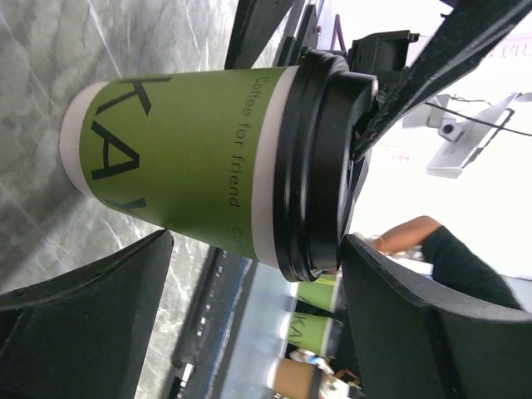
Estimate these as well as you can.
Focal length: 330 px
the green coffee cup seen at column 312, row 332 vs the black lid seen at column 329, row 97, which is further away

the green coffee cup

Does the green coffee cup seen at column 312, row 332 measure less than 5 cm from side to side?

no

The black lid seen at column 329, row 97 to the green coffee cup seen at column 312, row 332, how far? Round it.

66 cm

